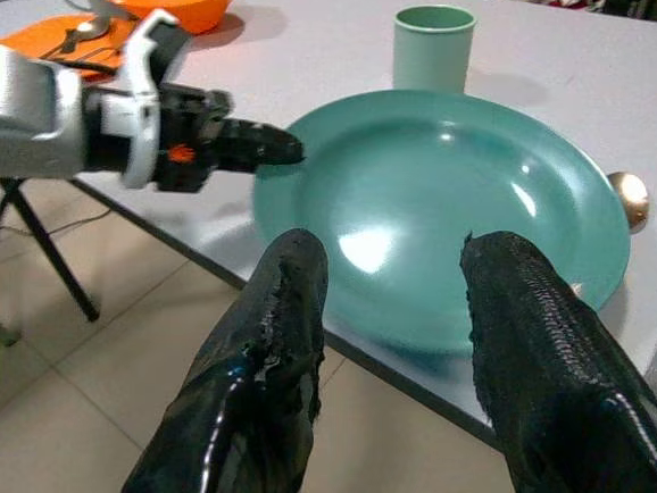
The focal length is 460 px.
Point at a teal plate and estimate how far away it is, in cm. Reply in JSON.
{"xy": [407, 172], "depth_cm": 34.0}
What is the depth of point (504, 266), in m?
0.082
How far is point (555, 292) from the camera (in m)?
0.071
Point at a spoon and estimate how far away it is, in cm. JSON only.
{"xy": [630, 189], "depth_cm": 32.4}
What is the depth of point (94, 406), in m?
0.915
